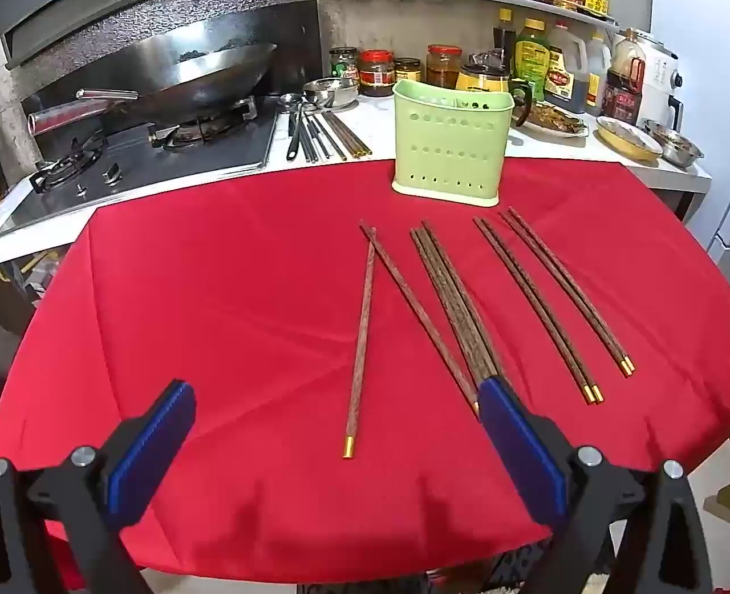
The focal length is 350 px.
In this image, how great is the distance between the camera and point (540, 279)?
33.6cm

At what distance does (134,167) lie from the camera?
0.547 meters

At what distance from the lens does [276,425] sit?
0.243 meters

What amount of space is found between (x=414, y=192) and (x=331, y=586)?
16.68 inches

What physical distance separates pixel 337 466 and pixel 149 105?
1.946ft

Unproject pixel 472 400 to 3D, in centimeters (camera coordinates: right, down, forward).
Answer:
(8.2, 7.7, 25.0)

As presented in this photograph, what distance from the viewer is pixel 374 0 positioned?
61.8 centimetres

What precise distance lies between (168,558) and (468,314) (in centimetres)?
31.4

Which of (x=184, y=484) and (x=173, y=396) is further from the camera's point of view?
(x=184, y=484)

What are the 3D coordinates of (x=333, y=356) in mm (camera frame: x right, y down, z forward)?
(-25, 48, 284)

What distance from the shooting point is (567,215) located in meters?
0.411

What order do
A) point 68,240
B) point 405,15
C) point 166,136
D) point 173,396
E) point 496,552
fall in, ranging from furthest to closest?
point 405,15, point 166,136, point 68,240, point 496,552, point 173,396

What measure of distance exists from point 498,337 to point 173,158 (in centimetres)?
61.7

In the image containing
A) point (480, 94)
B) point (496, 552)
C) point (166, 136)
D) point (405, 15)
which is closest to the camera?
point (496, 552)

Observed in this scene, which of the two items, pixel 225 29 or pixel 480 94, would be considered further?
pixel 225 29

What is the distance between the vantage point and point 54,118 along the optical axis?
0.313 metres

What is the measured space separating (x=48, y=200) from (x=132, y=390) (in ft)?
2.049

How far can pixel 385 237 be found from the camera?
383mm

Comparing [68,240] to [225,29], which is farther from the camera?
[225,29]

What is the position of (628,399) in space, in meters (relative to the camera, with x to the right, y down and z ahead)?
(0.237, 0.092, 0.239)

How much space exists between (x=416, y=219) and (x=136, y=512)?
392 mm

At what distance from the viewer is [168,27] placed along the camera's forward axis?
569 mm

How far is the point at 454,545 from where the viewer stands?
18.3 cm
